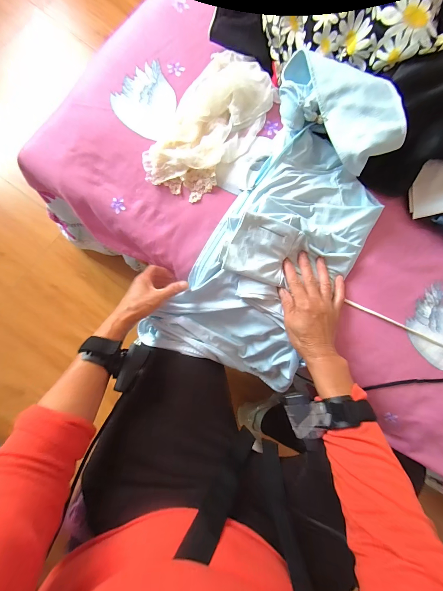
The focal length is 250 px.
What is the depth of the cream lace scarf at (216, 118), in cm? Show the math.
Edge pixels: (257, 62), (170, 191)
Actual size ≈ 25.3 cm
Apparent size = √((257 - 170)² + (191 - 62)²) = 156 px
Distance = focal length · actual size / apparent size = 250 · 25.3 / 156 = 40.5 cm
